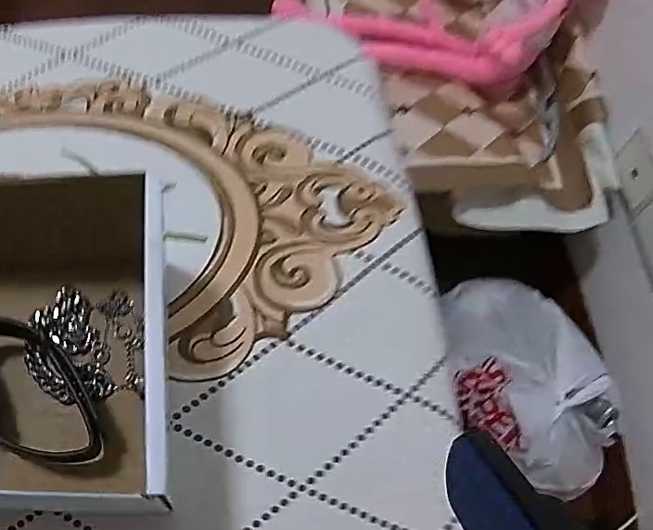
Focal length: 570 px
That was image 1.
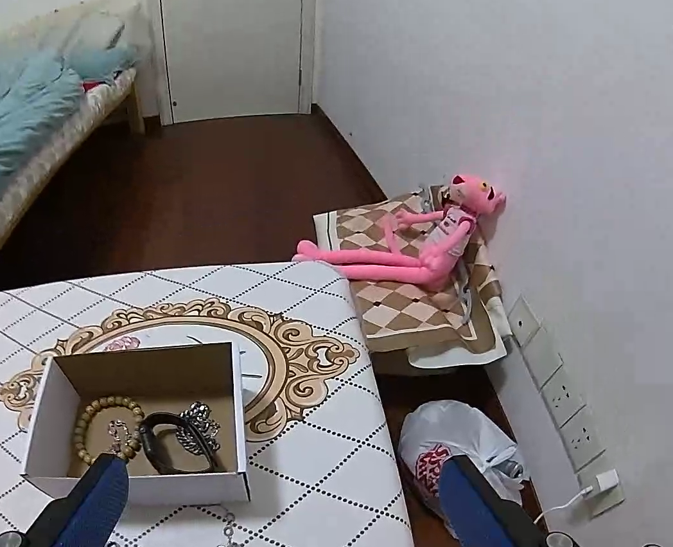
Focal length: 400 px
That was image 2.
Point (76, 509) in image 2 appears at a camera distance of 6.3 centimeters.
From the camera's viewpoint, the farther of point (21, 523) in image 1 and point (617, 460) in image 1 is point (617, 460) in image 1.
